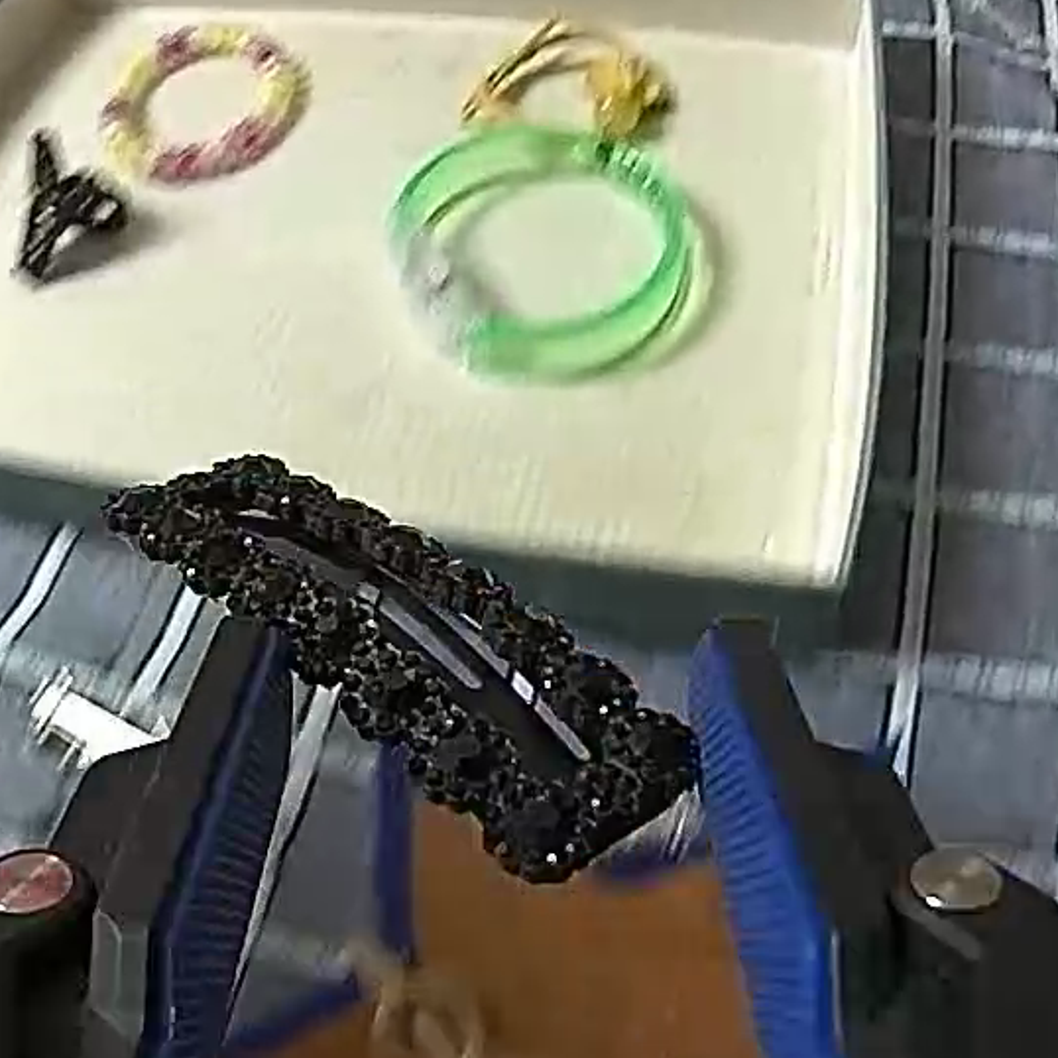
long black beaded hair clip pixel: (x=398, y=640)
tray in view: yes
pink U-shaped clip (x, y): not found
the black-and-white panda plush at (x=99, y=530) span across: not found
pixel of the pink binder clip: not found
